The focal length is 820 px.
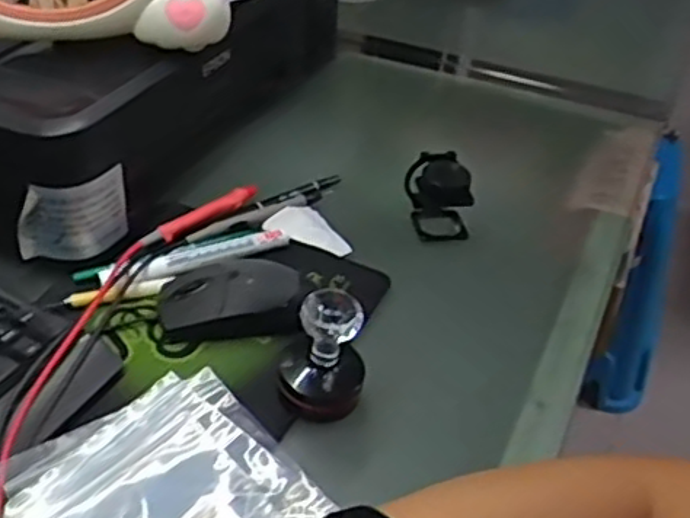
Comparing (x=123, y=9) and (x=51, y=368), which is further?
(x=123, y=9)

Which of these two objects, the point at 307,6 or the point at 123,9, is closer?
the point at 123,9

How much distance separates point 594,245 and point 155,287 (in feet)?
1.200

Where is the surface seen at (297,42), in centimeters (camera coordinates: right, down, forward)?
(-5.0, -22.7, 86.0)

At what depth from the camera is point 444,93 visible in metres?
0.951

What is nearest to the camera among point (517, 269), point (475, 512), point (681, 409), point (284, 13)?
point (475, 512)

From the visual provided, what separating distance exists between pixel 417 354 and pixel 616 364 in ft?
3.671

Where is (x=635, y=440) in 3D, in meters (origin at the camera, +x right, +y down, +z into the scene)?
(0.566, 0.353, 1.611)

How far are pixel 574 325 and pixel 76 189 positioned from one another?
14.66 inches

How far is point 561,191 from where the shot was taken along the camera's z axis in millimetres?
791

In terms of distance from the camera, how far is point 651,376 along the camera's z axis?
158.9cm

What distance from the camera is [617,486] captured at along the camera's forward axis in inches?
15.84

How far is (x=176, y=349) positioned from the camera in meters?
0.547

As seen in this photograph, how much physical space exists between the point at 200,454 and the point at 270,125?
52.7 centimetres

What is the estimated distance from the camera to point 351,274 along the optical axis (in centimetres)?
62.0

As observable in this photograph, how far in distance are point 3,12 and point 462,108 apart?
0.532 m

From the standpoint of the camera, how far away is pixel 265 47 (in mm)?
855

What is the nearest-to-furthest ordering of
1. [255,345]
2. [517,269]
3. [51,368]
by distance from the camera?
[51,368], [255,345], [517,269]

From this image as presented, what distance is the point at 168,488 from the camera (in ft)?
1.492

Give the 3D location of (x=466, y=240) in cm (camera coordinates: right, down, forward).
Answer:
(10.0, -1.5, 67.5)

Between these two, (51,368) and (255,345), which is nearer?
(51,368)

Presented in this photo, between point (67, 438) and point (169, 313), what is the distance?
0.369 ft

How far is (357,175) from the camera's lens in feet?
3.081
